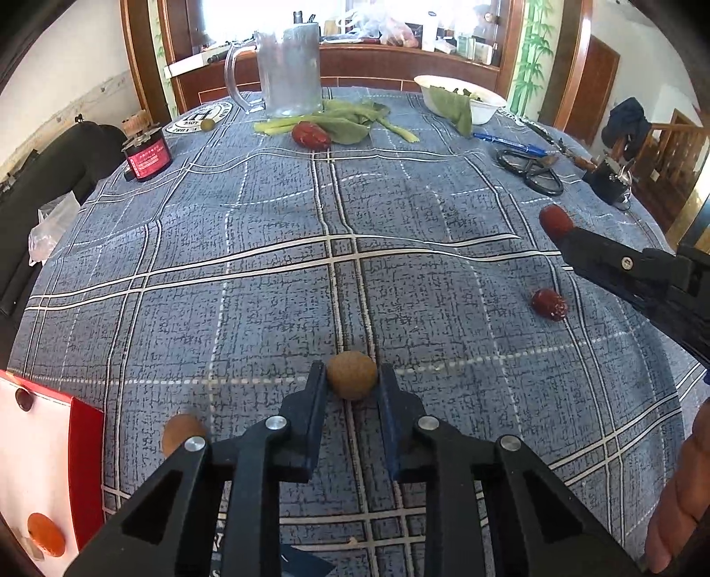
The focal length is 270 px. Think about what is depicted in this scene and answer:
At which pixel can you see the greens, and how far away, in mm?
[348,133], 256 mm

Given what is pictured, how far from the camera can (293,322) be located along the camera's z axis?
14.5 centimetres

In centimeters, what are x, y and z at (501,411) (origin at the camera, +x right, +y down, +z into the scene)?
(7.6, 5.6, 11.7)

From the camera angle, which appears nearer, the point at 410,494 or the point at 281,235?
the point at 410,494

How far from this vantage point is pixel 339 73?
2.044ft

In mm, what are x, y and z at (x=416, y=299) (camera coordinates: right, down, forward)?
(37, 0, 152)

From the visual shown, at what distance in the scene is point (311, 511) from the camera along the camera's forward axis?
0.093m

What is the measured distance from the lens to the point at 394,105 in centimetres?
35.0

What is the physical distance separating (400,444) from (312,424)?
0.029 meters

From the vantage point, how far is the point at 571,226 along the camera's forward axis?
9.9cm

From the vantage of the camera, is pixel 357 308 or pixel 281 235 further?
pixel 281 235

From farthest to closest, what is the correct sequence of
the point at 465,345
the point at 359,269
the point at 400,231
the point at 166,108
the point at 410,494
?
the point at 166,108 > the point at 400,231 > the point at 359,269 > the point at 465,345 > the point at 410,494

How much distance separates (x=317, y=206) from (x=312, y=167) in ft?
0.195

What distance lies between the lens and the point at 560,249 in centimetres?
10.2

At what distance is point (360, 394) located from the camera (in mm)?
116

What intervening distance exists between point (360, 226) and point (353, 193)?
3.3 cm

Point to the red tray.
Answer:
(86, 448)

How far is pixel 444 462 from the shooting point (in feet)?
0.200

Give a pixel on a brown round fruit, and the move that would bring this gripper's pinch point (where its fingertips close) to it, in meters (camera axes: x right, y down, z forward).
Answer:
[353,375], offset (0.001, -0.003, -0.017)

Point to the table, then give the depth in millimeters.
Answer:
(265, 247), 170 millimeters

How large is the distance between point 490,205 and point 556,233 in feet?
0.352
